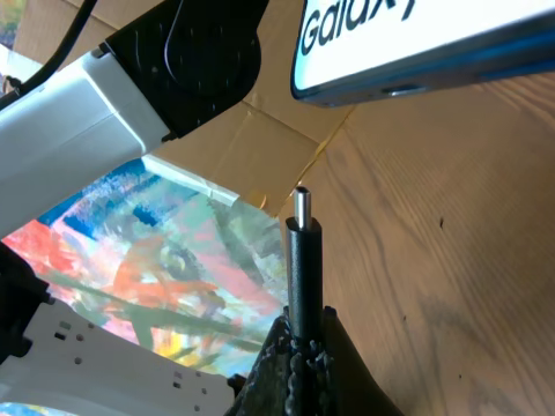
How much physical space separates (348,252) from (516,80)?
12.75 inches

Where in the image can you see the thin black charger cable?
[301, 250]

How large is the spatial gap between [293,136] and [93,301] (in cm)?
73.8

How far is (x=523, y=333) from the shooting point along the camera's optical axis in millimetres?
309

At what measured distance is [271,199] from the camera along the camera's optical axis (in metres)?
0.928

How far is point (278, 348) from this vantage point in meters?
0.078

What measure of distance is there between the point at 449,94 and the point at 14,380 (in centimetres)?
57.5

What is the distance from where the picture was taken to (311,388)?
0.211 feet

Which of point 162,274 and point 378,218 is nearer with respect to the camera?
point 378,218

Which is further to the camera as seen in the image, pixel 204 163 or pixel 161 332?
pixel 161 332

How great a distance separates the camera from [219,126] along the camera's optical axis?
814 millimetres

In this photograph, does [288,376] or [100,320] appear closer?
[288,376]

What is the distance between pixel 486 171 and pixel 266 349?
1.370 ft

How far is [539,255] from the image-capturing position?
0.323 meters

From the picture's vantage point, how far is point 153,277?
41.36 inches

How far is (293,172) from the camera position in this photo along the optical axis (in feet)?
2.918

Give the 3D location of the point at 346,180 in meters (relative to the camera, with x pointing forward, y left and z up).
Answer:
(0.692, -0.128, 0.050)

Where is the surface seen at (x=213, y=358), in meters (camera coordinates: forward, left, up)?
(1.262, 0.212, -0.504)
